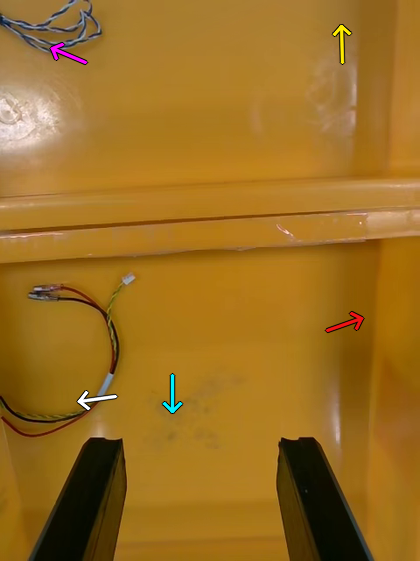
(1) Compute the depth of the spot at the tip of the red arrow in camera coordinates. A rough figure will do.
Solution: about 26 cm
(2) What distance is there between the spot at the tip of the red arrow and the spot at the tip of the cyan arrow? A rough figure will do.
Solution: about 16 cm
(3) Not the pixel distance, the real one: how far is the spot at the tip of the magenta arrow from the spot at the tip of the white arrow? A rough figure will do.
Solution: about 25 cm
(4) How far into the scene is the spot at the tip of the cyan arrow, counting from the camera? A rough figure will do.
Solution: about 28 cm
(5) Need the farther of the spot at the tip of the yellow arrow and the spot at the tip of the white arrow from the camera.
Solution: the spot at the tip of the white arrow
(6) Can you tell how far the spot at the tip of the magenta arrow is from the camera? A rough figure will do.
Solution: about 22 cm
